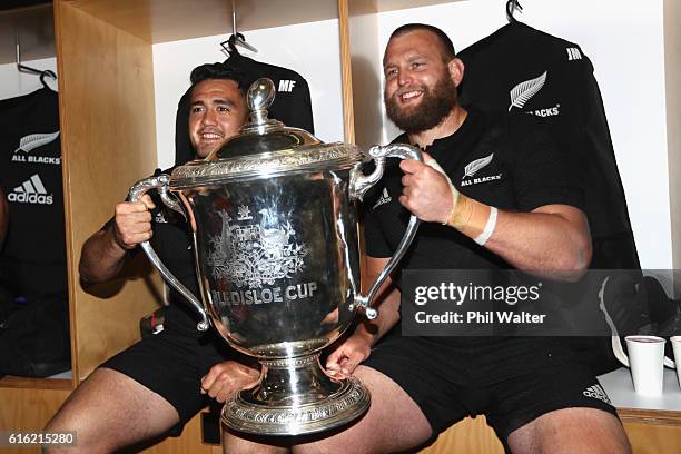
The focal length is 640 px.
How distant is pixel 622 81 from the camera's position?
5.70ft

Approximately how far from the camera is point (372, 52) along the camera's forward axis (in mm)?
1757

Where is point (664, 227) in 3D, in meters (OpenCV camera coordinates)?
(0.87, 0.00, 1.72)

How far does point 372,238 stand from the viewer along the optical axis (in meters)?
1.54

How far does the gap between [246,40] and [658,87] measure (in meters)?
1.20

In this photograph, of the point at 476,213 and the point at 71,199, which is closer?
the point at 476,213

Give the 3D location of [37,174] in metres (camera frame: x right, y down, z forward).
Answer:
(-0.96, -0.17, 2.04)

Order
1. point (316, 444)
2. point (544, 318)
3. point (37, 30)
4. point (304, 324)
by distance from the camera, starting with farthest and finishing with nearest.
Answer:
point (37, 30)
point (544, 318)
point (316, 444)
point (304, 324)

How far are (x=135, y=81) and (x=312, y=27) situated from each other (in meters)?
0.57

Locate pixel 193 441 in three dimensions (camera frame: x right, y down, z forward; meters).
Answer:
(-0.35, 0.50, 1.50)

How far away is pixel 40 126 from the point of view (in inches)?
81.4

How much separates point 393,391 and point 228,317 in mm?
406

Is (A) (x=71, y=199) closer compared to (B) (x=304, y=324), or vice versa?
(B) (x=304, y=324)

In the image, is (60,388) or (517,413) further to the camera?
(60,388)

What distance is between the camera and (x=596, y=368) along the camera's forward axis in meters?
1.47

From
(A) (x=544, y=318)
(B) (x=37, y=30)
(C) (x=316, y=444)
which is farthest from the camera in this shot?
(B) (x=37, y=30)

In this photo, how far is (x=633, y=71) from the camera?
1728 millimetres

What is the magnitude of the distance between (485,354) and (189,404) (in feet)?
2.20

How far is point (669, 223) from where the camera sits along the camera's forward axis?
172cm

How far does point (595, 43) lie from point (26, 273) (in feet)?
5.96

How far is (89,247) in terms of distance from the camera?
5.23ft

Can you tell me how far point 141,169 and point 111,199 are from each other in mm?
206

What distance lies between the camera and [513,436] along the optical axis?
1.16 m
